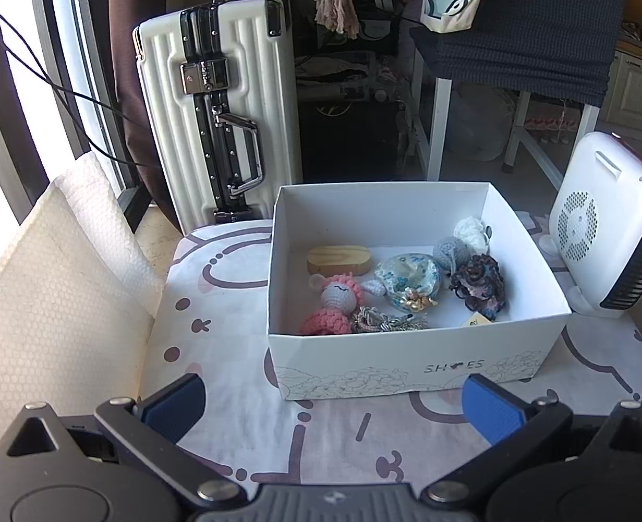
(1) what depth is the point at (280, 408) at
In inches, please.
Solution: 15.8 in
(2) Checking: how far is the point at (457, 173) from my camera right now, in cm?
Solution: 110.9 cm
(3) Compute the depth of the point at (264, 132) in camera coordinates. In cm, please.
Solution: 58.1 cm
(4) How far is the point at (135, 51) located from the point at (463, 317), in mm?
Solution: 653 mm
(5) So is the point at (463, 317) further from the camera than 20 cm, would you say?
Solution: yes
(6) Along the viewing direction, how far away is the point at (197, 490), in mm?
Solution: 57 mm
